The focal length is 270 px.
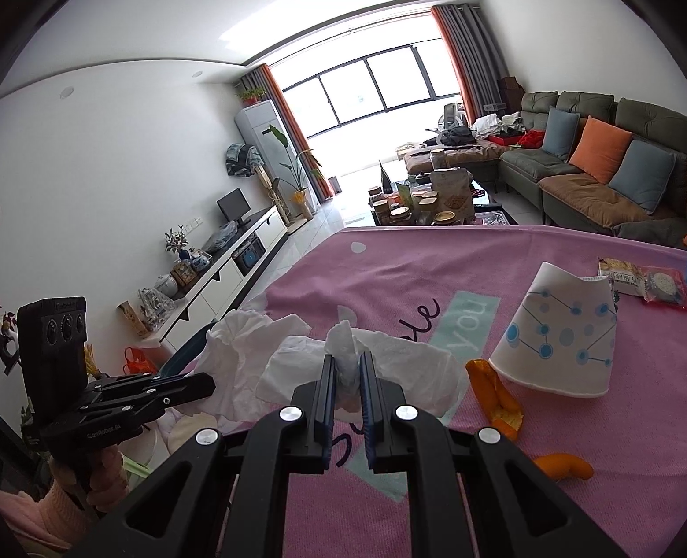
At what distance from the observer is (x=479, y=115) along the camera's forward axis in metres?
2.654

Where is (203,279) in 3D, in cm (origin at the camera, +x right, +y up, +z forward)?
(-103.1, 1.2, 180.8)

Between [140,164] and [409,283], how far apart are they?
2.465m

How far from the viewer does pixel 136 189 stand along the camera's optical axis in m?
1.628

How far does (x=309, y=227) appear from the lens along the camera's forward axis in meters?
3.115

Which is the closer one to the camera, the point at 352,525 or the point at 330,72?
the point at 352,525

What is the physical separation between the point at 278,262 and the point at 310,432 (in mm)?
2586

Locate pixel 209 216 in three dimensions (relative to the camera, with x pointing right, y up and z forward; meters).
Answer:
(-1.314, 0.629, 2.399)

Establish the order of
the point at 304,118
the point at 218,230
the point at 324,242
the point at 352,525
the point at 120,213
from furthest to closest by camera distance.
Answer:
1. the point at 304,118
2. the point at 218,230
3. the point at 120,213
4. the point at 324,242
5. the point at 352,525

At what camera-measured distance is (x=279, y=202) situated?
3.165m

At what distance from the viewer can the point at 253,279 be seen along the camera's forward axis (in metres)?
2.336

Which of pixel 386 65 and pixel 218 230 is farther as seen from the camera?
pixel 386 65

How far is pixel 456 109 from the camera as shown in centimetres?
276.7

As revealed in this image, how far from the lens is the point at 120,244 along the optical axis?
57.53 inches

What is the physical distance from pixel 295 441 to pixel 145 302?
1999 millimetres

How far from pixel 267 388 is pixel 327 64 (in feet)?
16.728

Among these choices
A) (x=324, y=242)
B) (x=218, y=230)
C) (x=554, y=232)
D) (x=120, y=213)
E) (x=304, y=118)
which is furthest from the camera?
(x=304, y=118)

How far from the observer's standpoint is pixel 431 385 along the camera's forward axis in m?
0.118

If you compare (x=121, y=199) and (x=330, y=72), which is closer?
(x=121, y=199)

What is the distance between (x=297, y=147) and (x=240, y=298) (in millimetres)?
2293

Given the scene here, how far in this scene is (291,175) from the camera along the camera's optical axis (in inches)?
127.26

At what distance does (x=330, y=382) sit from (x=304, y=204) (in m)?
3.388

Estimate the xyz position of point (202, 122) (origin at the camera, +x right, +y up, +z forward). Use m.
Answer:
(-1.592, 1.810, 2.409)
